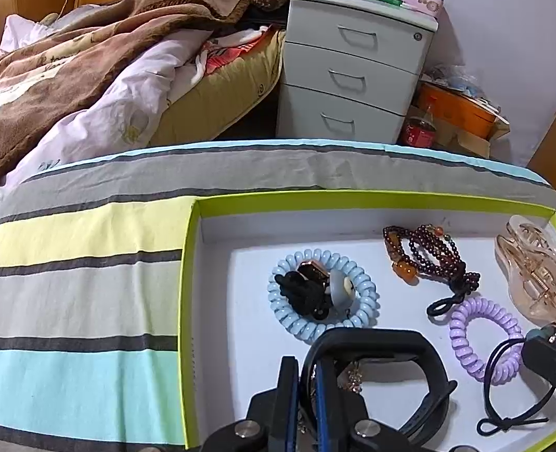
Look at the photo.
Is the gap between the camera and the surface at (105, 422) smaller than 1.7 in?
No.

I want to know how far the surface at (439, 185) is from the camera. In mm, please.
238

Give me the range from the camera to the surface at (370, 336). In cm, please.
11.5

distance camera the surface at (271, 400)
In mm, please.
85

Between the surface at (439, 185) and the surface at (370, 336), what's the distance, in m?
0.174

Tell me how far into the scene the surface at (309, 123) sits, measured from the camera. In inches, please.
38.1

